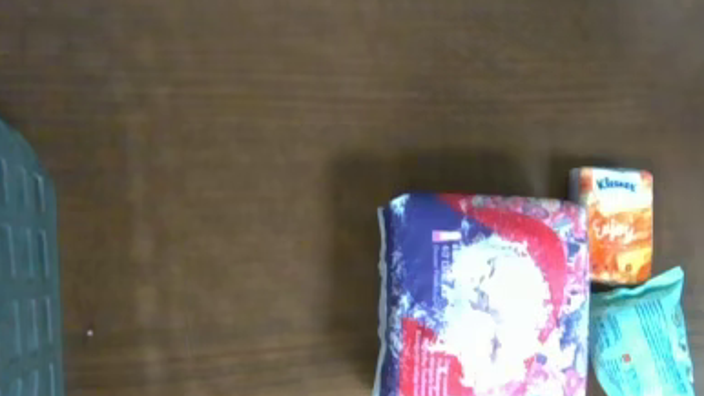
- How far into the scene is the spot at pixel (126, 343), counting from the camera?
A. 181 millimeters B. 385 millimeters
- B
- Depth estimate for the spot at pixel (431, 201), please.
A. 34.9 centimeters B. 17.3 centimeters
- A
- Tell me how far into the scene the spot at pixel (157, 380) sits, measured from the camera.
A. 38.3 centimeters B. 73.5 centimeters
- A
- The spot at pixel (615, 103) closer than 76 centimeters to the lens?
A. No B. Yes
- B
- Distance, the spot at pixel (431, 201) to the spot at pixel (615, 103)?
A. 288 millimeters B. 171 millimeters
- B
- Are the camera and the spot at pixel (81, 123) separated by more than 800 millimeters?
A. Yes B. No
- B
